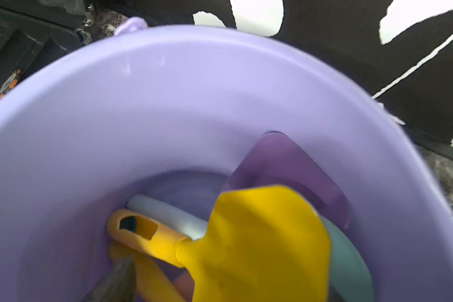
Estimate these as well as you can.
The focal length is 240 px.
Q: Which side of the light-blue scoop at pixel (350,265) do I nudge, left or right, so it ends up farther from the middle of the image?
A: Left.
Q: Which half of the frame is the worse place to drop a tool that must not touch the light-blue scoop at pixel (350,265), right or left?
A: Right.
